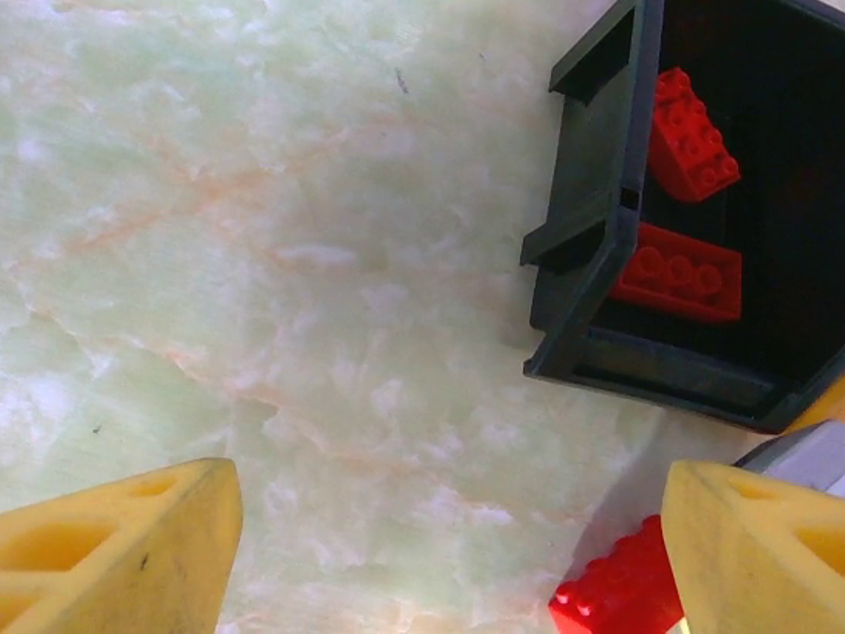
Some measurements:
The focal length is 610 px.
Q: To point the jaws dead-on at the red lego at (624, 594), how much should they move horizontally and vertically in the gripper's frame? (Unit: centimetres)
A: It's 6.5 cm right and 14.8 cm down in the gripper's frame.
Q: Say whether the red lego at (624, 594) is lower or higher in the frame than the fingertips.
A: The red lego at (624, 594) is lower in the frame.
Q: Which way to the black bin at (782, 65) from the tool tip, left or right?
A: I'd say right.
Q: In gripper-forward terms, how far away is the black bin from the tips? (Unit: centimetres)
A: The black bin is 22.9 cm ahead.
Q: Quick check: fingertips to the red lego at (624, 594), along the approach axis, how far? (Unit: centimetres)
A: 7.0 cm along the approach axis.
